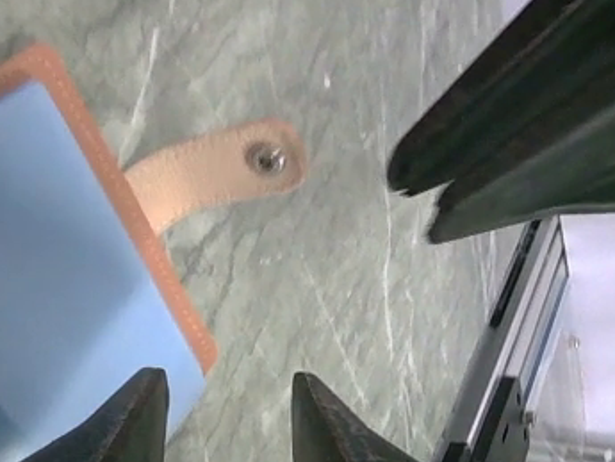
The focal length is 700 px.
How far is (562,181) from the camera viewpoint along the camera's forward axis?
0.449ft

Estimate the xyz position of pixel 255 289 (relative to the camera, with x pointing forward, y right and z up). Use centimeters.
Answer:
(24.4, -1.8, -2.1)

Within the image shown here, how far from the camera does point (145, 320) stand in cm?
18.0

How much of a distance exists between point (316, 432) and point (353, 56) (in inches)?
8.82

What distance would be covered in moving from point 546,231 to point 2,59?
51.7 cm

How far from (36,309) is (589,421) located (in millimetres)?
721

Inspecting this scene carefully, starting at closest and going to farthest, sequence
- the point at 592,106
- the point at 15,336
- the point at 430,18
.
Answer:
the point at 592,106 < the point at 15,336 < the point at 430,18

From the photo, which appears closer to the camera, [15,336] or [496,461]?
[15,336]

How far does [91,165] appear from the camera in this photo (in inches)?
6.86

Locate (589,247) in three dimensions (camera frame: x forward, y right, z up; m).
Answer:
(0.642, 0.246, -0.016)

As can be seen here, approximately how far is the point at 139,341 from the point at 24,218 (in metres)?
0.046

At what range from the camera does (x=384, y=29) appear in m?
0.341

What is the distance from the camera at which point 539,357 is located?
1.870 feet

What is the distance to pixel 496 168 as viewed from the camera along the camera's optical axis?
0.411ft

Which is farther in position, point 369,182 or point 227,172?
point 369,182

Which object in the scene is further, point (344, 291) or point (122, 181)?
point (344, 291)

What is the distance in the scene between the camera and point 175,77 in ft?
0.696

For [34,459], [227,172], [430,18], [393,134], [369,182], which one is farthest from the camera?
[430,18]

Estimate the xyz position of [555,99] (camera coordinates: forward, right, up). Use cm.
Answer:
(12.9, 4.3, 2.3)

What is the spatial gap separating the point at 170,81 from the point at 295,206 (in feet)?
0.251

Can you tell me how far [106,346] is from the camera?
0.551 feet

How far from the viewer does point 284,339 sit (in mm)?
259

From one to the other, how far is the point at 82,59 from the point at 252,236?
8.7 centimetres
